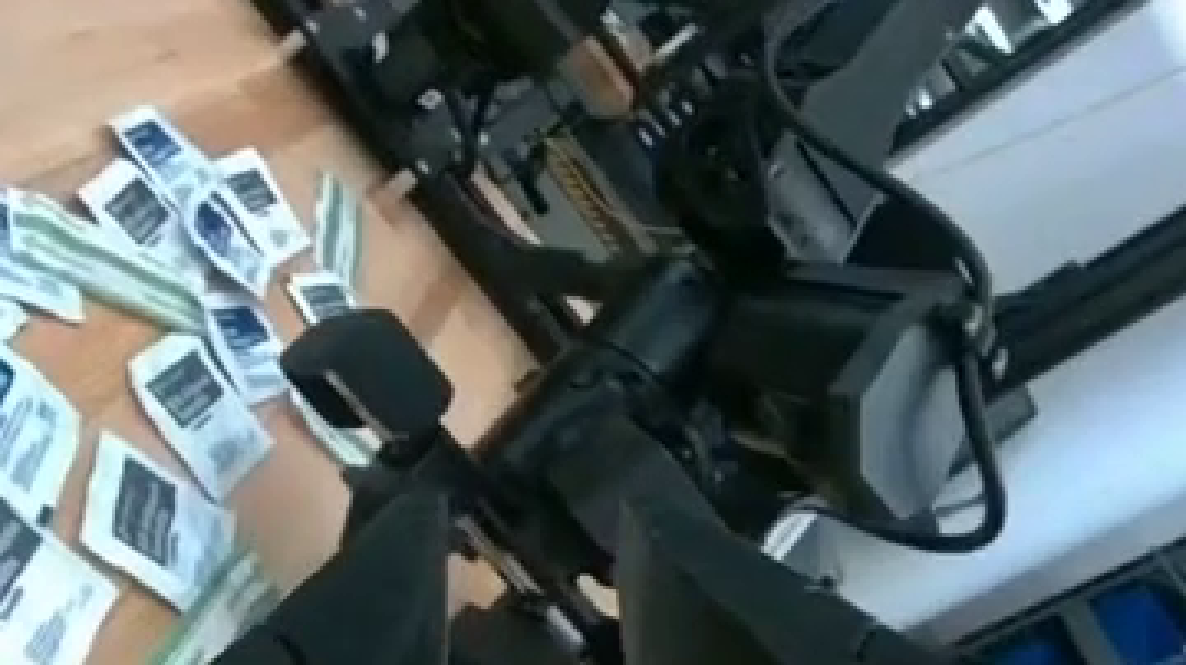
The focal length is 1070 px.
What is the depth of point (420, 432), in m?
0.333
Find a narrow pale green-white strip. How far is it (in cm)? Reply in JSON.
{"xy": [57, 238], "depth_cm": 36.7}
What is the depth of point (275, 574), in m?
0.361
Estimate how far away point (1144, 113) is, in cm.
384.6
